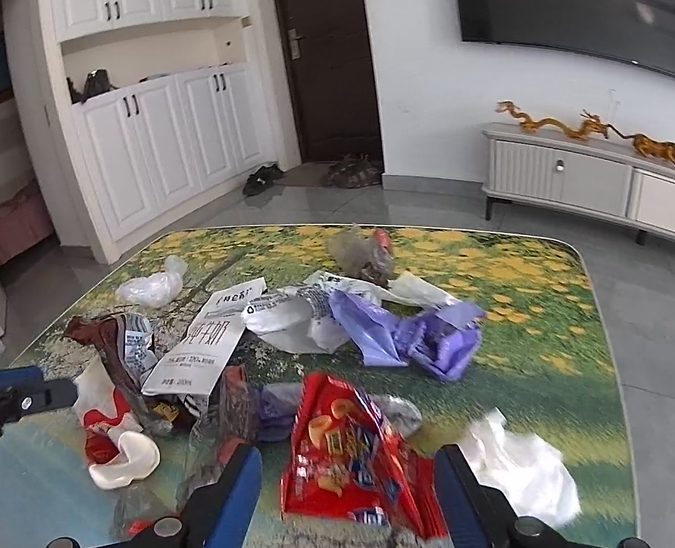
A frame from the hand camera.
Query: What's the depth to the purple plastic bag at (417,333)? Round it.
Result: 0.2 meters
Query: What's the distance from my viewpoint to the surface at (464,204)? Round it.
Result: 1.8 meters
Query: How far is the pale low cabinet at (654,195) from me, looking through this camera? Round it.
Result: 1.1 meters
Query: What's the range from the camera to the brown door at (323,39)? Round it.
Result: 2.4 meters
